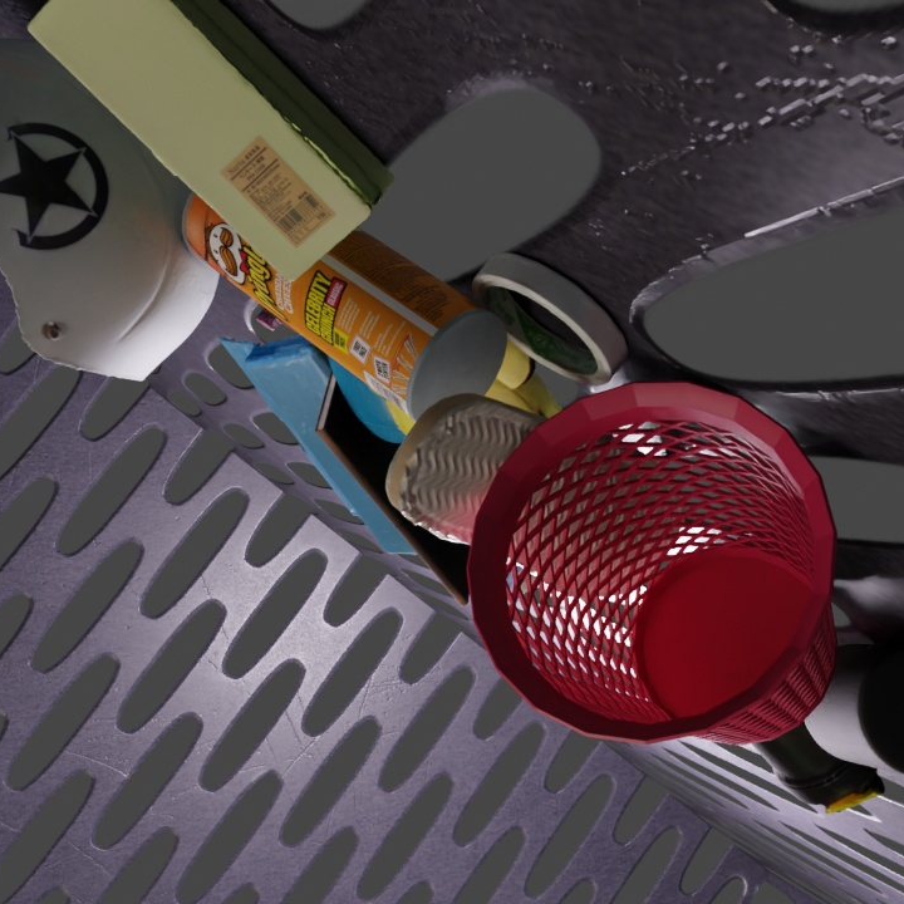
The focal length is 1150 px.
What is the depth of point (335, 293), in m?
0.65
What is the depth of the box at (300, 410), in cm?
99.2
